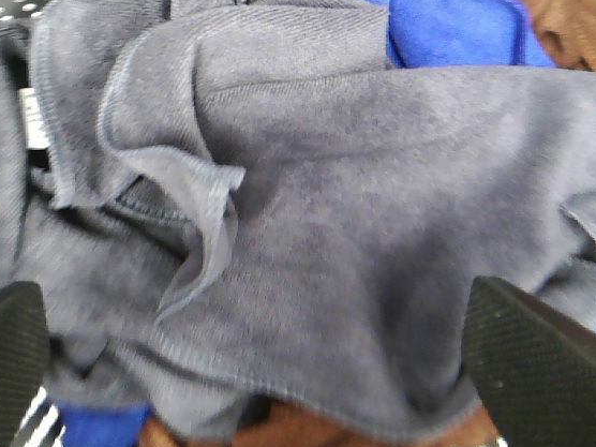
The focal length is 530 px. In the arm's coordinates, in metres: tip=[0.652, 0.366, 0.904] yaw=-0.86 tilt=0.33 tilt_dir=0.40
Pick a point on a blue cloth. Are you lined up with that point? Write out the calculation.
Blue cloth: pixel (104, 434)
Spot straight below the gripper: (234, 261)
Error right in the picture ~ -0.049 m
Error up in the picture ~ -0.082 m
Picture right, in the arm's axes = (cos(yaw), sin(yaw)) = (cos(-0.86), sin(-0.86)) = (0.652, -0.758)
Picture up, in the arm's axes = (-sin(yaw), cos(yaw)) = (0.758, 0.652)
Move = error right * picture right + error up * picture up = -0.049 * (0.652, -0.758) + (-0.082) * (0.758, 0.652) = (-0.094, -0.016) m
New position = tip + move = (0.652, 0.366) + (-0.094, -0.016) = (0.558, 0.350) m
Length of the move = sqrt((-0.094)**2 + (-0.016)**2) = 0.095 m
Lined up (within 0.02 m)? 0.095 >= 0.02, so no
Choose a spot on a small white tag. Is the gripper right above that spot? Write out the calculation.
Small white tag: pixel (38, 139)
Spot straight below the gripper: (234, 261)
Error right in the picture ~ -0.076 m
Error up in the picture ~ 0.040 m
Picture right, in the arm's axes = (cos(yaw), sin(yaw)) = (cos(-0.86), sin(-0.86)) = (0.652, -0.758)
Picture up, in the arm's axes = (-sin(yaw), cos(yaw)) = (0.758, 0.652)
Move = error right * picture right + error up * picture up = -0.076 * (0.652, -0.758) + 0.040 * (0.758, 0.652) = (-0.019, 0.084) m
New position = tip + move = (0.652, 0.366) + (-0.019, 0.084) = (0.633, 0.450) m
Length of the move = sqrt((-0.019)**2 + 0.084**2) = 0.086 m
Lined up (within 0.02 m)? 0.086 >= 0.02, so no
